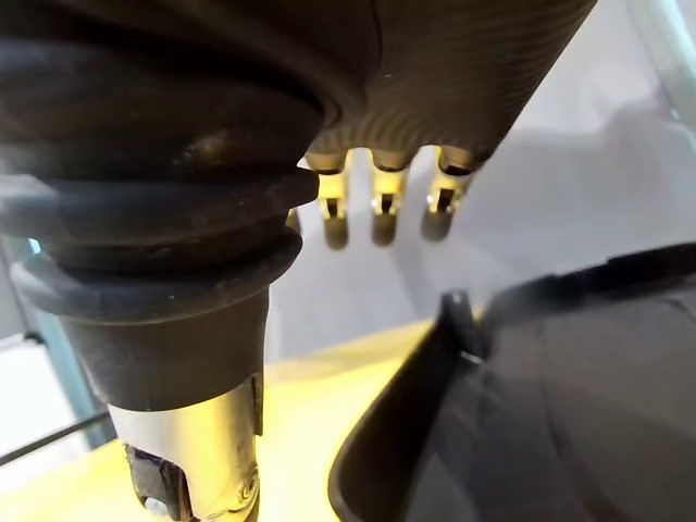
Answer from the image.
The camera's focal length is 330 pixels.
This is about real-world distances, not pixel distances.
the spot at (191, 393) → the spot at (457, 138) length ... 0.080 m.
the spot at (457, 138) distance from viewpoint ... 0.079 m.
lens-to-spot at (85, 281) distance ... 0.048 m.
